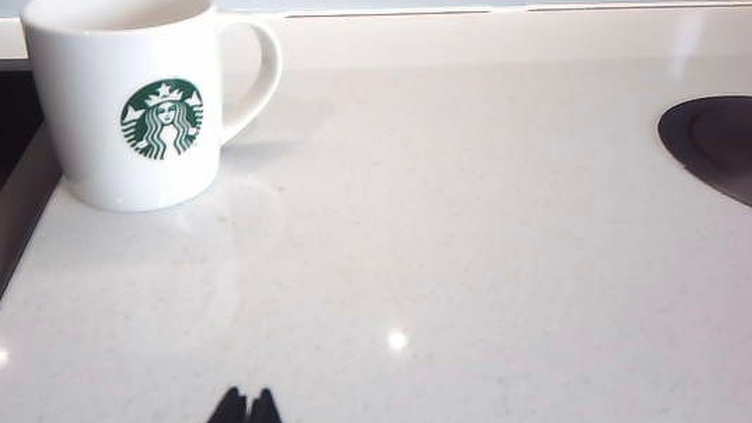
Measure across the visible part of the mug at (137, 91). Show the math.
Real size ≈ 12.4 cm
Edges: (44, 115), (281, 56)
Apparent size = √((281 - 44)² + (115 - 56)²) = 244 px
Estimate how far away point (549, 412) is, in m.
0.208
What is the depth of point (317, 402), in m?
0.210
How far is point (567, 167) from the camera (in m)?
0.347
